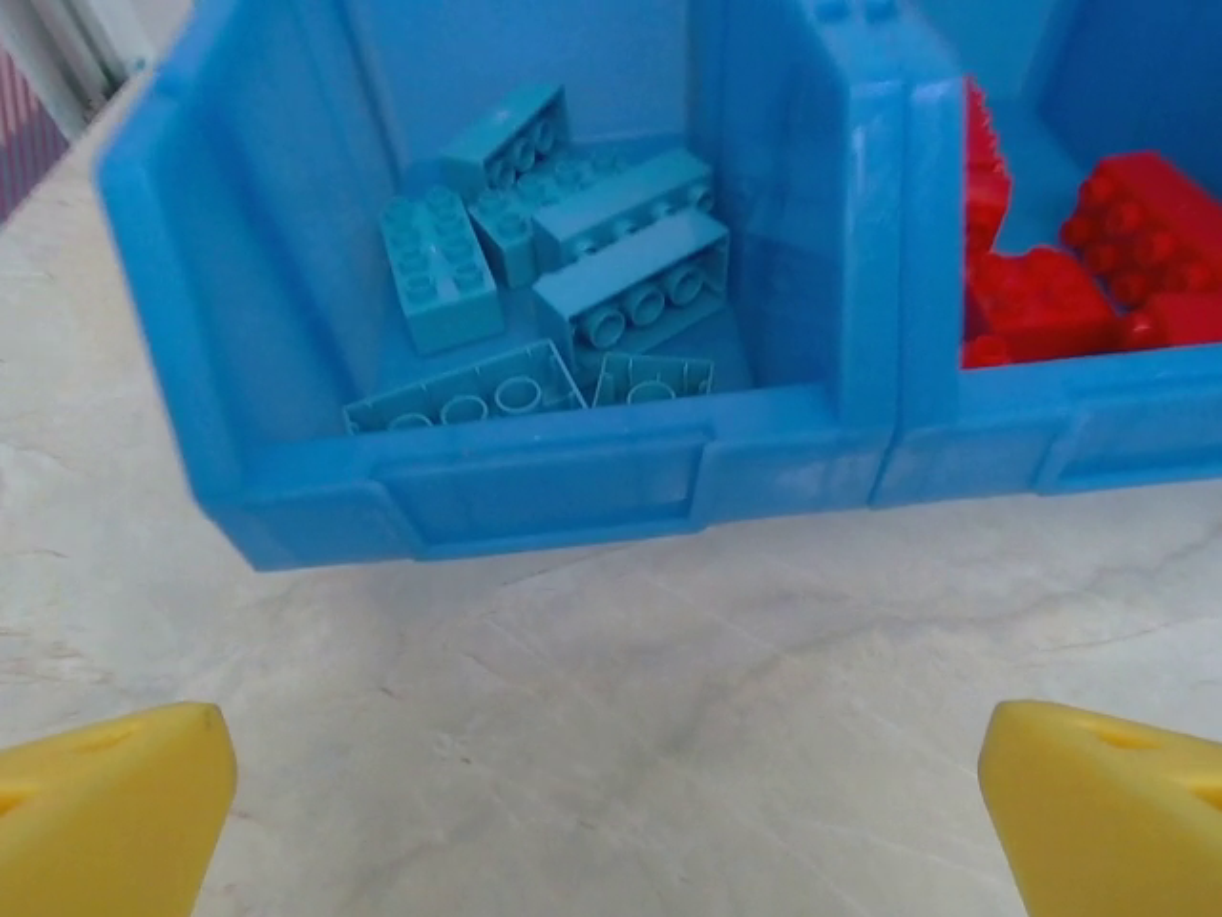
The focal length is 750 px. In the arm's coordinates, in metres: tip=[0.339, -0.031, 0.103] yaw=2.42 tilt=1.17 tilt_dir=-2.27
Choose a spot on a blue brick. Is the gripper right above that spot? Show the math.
Blue brick: at (443, 281)
Where the gripper would land: (626, 890)
Offset right in the picture ≈ -0.055 m
Offset up in the picture ≈ 0.175 m
Picture right, in the arm's axes = (cos(yaw), sin(yaw)) = (cos(2.42), sin(2.42)) = (-0.751, 0.661)
Picture up, in the arm's axes = (-sin(yaw), cos(yaw)) = (-0.661, -0.751)
Move = offset right · picture right + offset up · picture up = -0.055 · (-0.751, 0.661) + 0.175 · (-0.661, -0.751) = (-0.074, -0.168) m
New position = tip + move = (0.339, -0.031) + (-0.074, -0.168) = (0.265, -0.199) m
Distance to move = √((-0.074)² + (-0.168)²) = 0.184 m
Lined up (within 0.02 m)? 0.184 ≥ 0.02, so no
